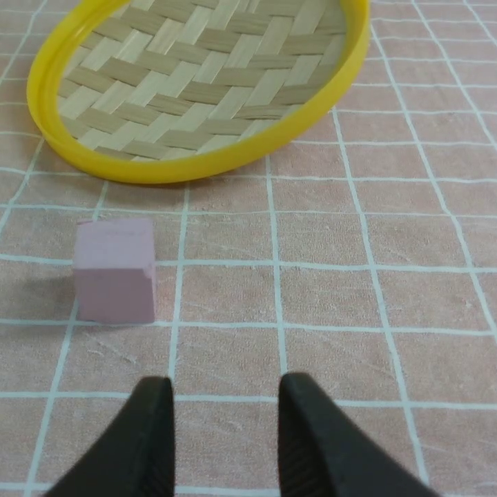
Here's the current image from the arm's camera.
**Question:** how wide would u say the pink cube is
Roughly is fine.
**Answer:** 34 millimetres.

